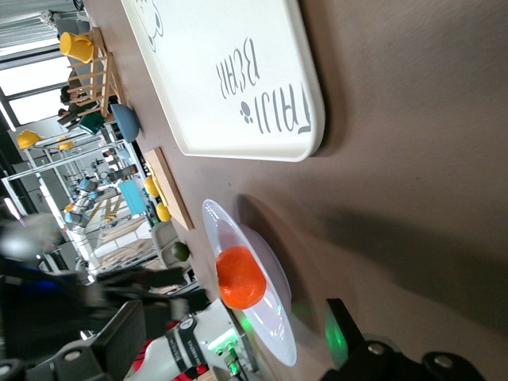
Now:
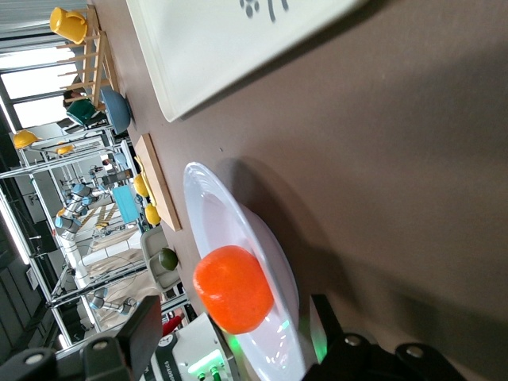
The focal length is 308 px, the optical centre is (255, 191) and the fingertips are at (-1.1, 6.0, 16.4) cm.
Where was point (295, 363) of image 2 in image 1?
[289, 335]
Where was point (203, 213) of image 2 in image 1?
[218, 231]
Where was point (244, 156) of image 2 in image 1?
[246, 194]
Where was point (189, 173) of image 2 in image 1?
[206, 207]
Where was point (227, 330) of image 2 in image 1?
[238, 309]
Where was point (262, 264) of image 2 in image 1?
[260, 266]
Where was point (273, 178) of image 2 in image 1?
[267, 212]
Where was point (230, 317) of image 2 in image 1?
[240, 298]
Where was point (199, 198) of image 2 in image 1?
[214, 222]
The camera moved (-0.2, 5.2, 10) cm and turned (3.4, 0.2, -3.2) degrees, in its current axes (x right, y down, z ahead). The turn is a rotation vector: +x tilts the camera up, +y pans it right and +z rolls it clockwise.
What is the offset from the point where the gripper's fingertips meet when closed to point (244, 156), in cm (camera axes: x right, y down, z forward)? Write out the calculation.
Same point in image 1: (246, 194)
Lens distortion: small
Corrected for the turn = (246, 194) rotated by (-3.4, -0.2, 3.2) degrees = (244, 212)
Shift in y = 212 - 156 = 56 px
Pixels from centre = 212 - 191 = 21 px
Depth = (focal length × move down - pixels from centre × move ahead) / shift = (308 × 5.2 - 21 × 10) / 56 = (1601.6 - 210) / 56 = 1391.6 / 56 = 24.8 cm
Right of the camera = (x - centre x) × depth / focal length = (244 - 255) × 24.8 / 308 = -0.9 cm
Down from the camera = (y - centre y) × depth / focal length = (156 - 191) × 24.8 / 308 = -2.8 cm
From the fingertips = (right, down, depth) - fingertips = (-0.9, -2.8, 24.8) - (-1.1, 6.0, 16.4) = (0.2, -8.8, 8.4) cm
Between the fingers? no
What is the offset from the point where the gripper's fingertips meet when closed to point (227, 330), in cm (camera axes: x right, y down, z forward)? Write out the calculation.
Same point in image 1: (238, 309)
Lens distortion: small
Corrected for the turn = (238, 309) rotated by (-3.4, -0.2, 3.2) degrees = (229, 329)
Shift in x = 229 - 227 = 2 px, too small to triangulate
Depth by eye ≈ 22.6 cm
Right of the camera = (x - centre x) × depth / focal length = (227 - 255) × 22.6 / 308 = -2.1 cm
Down from the camera = (y - centre y) × depth / focal length = (330 - 191) × 22.6 / 308 = 10.2 cm
From the fingertips = (right, down, depth) - fingertips = (-2.1, 10.2, 22.6) - (-1.1, 6.0, 16.4) = (-1.0, 4.2, 6.2) cm
Between the fingers? no
